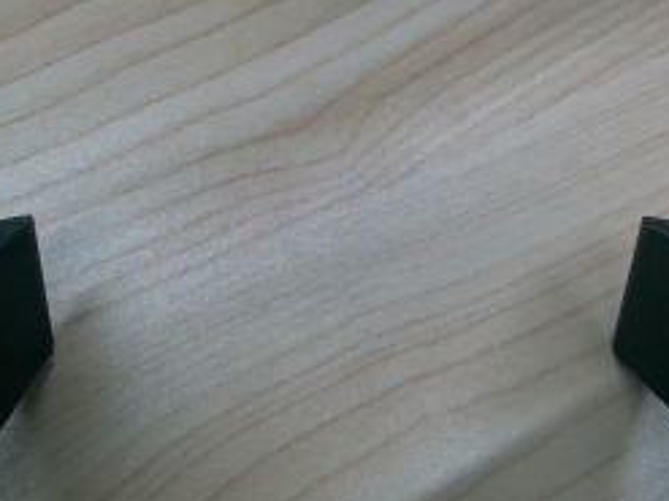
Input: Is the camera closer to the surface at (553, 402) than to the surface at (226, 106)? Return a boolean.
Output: true
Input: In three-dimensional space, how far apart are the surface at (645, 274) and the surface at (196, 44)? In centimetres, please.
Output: 11.4 cm
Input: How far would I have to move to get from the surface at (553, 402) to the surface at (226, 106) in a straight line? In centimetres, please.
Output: 9.6 cm
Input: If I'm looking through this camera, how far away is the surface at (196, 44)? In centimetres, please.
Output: 14.8 cm
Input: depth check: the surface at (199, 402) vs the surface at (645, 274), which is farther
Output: the surface at (199, 402)
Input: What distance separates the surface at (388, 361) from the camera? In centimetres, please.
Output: 12.1 cm
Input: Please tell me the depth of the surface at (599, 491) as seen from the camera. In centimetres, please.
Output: 11.6 cm
